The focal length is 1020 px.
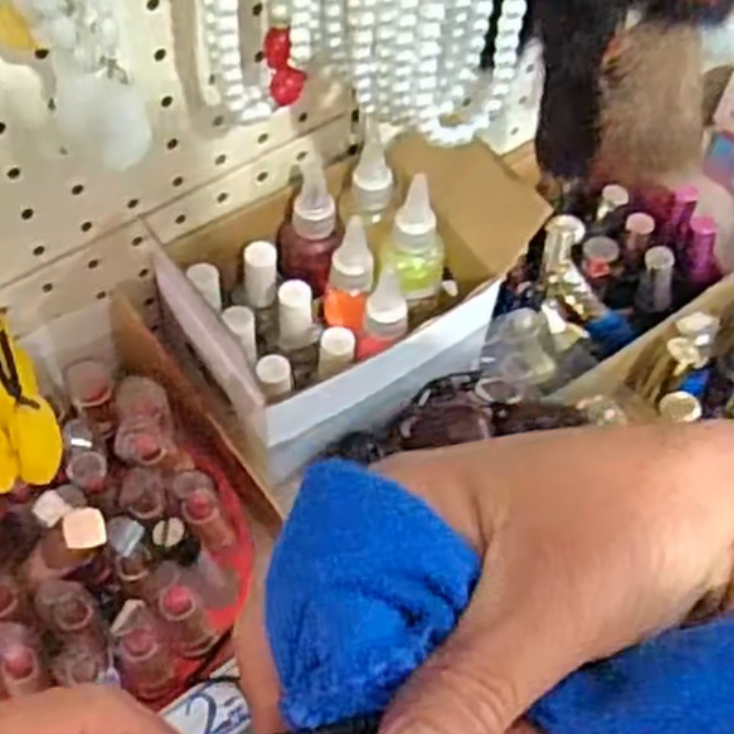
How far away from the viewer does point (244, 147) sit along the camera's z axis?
0.502 metres

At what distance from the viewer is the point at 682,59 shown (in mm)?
408

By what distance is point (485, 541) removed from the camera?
22.4cm

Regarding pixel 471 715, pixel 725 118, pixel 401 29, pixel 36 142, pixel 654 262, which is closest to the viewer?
pixel 471 715

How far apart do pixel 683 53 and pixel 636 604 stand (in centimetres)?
26.1

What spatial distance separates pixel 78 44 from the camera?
31.5 centimetres

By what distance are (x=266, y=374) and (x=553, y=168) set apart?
0.165m

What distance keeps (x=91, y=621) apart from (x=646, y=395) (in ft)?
1.168

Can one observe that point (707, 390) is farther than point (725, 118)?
No

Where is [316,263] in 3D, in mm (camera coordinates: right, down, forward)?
(-27, -54, 543)

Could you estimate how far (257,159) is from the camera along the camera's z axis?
1.689 feet

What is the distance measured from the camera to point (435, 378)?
21.59 inches

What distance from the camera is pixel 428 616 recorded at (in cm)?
21.4

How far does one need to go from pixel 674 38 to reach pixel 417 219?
0.152 metres

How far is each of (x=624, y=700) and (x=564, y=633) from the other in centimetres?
2.1

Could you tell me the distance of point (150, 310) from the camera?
54.6cm

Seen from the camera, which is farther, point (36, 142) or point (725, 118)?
point (725, 118)

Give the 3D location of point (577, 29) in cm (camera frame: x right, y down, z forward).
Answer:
(8.7, -14.0, 44.0)

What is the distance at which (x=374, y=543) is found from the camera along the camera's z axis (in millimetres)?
214

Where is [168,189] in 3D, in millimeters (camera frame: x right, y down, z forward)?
(-95, -84, 486)

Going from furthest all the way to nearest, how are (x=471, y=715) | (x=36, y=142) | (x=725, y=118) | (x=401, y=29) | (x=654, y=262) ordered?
(x=725, y=118) → (x=654, y=262) → (x=36, y=142) → (x=401, y=29) → (x=471, y=715)

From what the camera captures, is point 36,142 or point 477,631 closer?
point 477,631

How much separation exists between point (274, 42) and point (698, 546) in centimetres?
25.4
